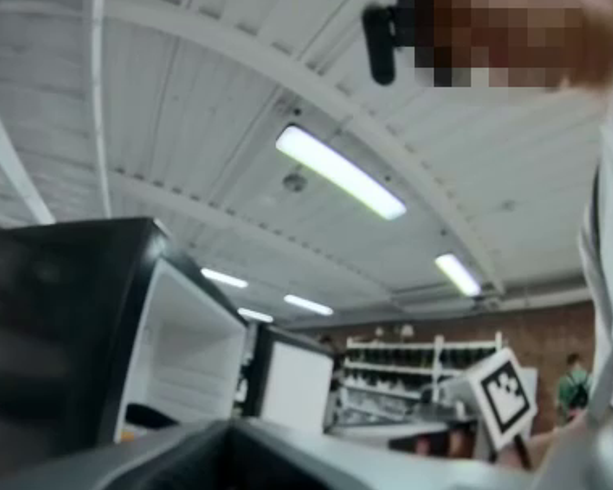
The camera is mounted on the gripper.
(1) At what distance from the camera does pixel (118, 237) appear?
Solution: 0.14 m
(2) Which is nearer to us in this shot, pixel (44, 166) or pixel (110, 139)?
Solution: Pixel (44, 166)
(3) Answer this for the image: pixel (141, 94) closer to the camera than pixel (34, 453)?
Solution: No
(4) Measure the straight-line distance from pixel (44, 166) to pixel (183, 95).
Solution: 1.18 m
